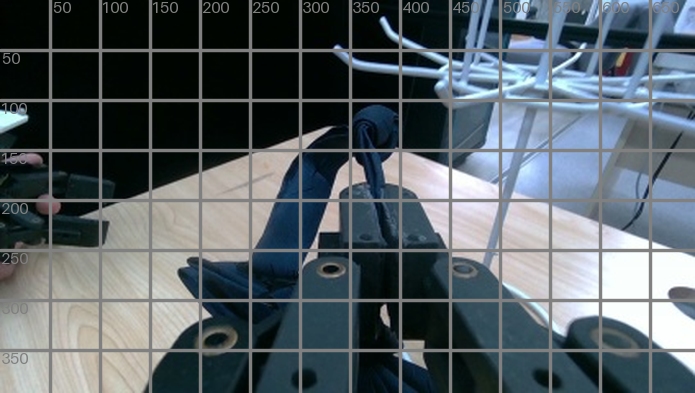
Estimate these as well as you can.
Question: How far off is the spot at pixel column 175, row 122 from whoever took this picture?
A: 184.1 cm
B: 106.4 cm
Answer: B: 106.4 cm

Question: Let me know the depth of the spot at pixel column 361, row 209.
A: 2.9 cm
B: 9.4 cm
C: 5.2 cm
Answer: B: 9.4 cm

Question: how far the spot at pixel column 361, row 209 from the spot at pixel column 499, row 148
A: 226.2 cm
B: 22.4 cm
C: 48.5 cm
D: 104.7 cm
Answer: A: 226.2 cm

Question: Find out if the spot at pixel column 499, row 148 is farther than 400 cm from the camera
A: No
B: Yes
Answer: A: No

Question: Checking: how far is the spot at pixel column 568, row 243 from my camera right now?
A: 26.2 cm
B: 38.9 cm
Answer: B: 38.9 cm

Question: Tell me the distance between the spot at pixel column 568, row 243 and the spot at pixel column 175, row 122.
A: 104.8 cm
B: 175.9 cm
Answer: A: 104.8 cm

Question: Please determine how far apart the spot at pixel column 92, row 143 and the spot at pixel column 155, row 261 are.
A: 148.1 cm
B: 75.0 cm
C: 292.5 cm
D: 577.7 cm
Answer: B: 75.0 cm

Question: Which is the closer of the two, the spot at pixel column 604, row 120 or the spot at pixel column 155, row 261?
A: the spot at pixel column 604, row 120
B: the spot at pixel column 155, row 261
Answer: B: the spot at pixel column 155, row 261

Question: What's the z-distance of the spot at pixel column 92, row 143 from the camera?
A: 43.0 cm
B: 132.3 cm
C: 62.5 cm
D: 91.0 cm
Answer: D: 91.0 cm

